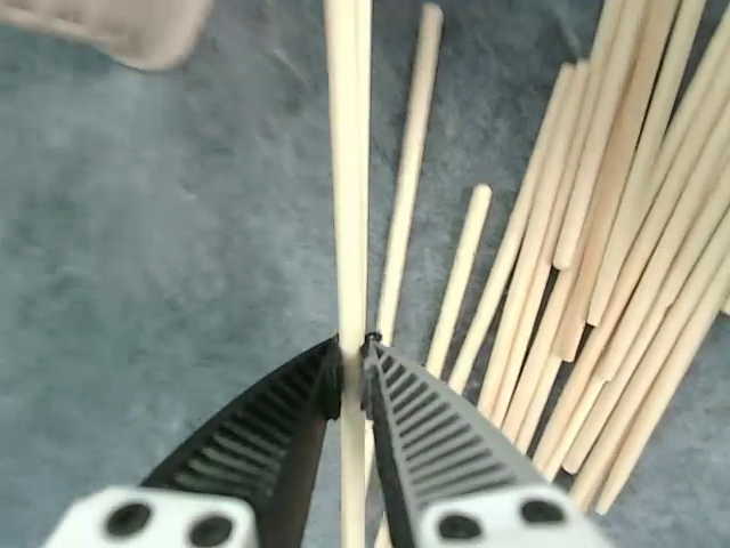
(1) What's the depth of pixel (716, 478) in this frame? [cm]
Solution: 18.0 centimeters
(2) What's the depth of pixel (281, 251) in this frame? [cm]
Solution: 18.3 centimeters
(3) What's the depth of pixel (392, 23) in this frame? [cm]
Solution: 15.6 centimeters
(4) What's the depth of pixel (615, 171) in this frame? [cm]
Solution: 15.0 centimeters
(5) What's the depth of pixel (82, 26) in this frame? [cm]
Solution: 12.8 centimeters
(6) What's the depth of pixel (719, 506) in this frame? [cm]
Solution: 18.2 centimeters
